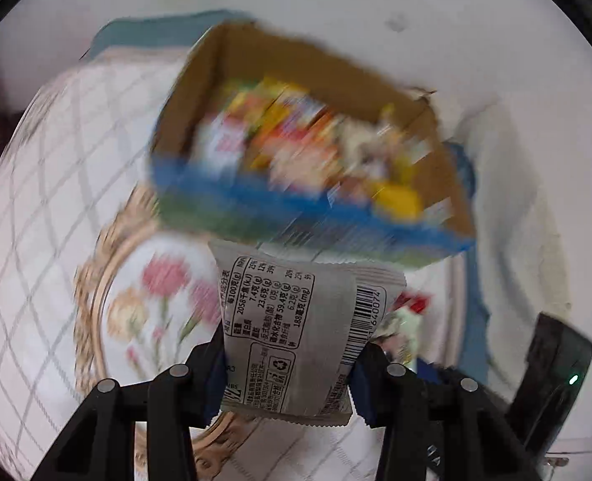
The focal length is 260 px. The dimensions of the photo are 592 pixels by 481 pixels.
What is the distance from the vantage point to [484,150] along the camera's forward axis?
97.2 cm

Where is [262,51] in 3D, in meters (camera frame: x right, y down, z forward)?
(-0.039, -0.237, 0.252)

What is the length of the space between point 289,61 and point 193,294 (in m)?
0.298

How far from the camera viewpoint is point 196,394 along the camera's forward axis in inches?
2.51

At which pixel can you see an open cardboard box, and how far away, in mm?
(300, 67), 277 mm

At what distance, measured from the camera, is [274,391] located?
8.7cm

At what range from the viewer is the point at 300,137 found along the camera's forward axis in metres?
0.282

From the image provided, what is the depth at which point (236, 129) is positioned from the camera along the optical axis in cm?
25.6

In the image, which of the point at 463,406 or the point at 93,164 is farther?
the point at 93,164

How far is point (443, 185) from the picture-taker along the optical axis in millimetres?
309

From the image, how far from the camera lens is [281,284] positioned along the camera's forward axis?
8.2 cm

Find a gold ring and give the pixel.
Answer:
[158,300]

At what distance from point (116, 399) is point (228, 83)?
352 mm

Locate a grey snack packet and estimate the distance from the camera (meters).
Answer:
(297, 330), 0.082 meters

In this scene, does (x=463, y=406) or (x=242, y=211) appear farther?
(x=242, y=211)

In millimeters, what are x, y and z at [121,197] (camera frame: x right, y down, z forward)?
(-171, -45, 205)

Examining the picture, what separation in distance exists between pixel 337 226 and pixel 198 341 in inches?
6.32

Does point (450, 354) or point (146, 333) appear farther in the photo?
point (450, 354)

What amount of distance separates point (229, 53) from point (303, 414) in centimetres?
35.8

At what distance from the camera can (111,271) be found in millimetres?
190
